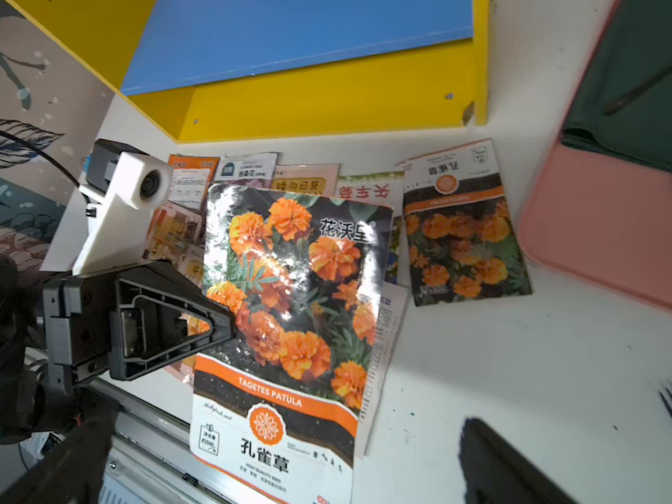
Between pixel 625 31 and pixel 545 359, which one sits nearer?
pixel 545 359

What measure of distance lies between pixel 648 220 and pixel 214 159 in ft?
1.776

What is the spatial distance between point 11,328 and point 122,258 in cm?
9.0

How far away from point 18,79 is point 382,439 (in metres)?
0.891

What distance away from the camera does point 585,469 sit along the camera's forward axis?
34.7 centimetres

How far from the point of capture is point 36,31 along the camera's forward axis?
0.646 metres

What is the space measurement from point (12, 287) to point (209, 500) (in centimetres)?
33.3

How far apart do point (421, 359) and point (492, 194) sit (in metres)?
0.186

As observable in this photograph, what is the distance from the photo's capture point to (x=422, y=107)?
481 mm

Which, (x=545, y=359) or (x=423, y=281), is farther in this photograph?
(x=423, y=281)

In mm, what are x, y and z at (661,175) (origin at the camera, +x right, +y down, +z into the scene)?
(298, -69, 389)

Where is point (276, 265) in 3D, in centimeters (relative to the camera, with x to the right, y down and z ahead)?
(-3.5, 0.7, 20.4)

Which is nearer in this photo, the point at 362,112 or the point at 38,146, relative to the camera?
the point at 362,112

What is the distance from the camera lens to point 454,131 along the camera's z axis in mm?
470

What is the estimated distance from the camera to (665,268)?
14.46 inches

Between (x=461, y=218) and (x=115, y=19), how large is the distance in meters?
0.555

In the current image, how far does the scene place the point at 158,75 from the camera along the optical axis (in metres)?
0.475

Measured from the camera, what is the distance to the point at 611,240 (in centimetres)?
38.5

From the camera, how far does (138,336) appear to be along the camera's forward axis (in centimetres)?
22.3

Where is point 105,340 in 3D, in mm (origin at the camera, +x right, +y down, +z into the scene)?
(-148, 53, 215)

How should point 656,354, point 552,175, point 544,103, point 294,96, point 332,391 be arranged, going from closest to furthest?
point 332,391, point 656,354, point 552,175, point 544,103, point 294,96

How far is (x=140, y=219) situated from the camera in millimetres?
234

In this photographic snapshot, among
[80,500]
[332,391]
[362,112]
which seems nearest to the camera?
[80,500]
